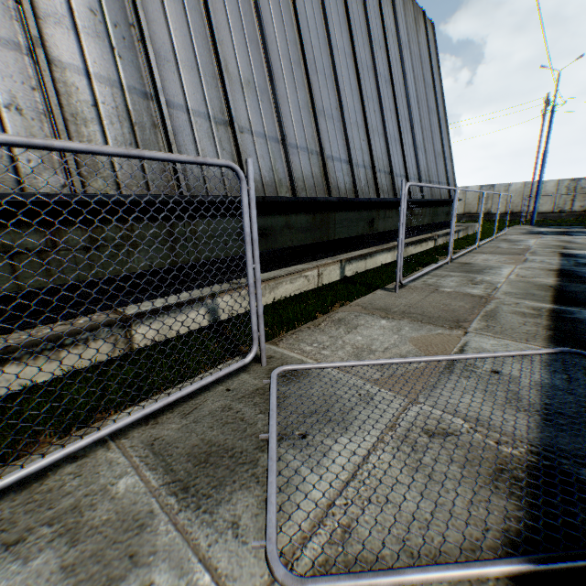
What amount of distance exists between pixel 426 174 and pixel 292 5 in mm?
9118

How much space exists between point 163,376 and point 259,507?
196 cm

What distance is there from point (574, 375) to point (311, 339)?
2.83 meters

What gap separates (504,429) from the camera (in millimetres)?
2307

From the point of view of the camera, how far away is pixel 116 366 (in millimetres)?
3445

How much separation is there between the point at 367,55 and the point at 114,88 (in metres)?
9.58

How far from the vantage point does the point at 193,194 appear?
511 cm

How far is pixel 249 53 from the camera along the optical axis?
629 cm

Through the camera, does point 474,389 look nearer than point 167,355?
Yes

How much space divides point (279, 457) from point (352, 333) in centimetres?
238

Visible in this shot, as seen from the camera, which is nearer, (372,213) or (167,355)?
(167,355)

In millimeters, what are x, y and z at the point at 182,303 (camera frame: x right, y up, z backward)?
(-1640, -157, -4355)

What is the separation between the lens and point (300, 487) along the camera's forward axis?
6.21 ft

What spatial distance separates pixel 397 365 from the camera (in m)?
3.30

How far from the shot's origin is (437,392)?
9.05ft

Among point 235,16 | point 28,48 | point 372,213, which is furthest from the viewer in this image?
point 372,213

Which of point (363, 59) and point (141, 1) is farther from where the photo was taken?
point (363, 59)

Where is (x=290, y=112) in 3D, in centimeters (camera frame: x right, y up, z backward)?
(-6, 440, -712)

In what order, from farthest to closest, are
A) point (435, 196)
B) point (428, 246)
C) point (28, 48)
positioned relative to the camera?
point (435, 196) > point (428, 246) > point (28, 48)

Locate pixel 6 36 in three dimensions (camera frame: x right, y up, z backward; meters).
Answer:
(-3.42, 3.07, -3.50)

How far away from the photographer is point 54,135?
12.4 ft

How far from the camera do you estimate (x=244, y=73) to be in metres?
6.16

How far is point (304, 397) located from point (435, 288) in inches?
185
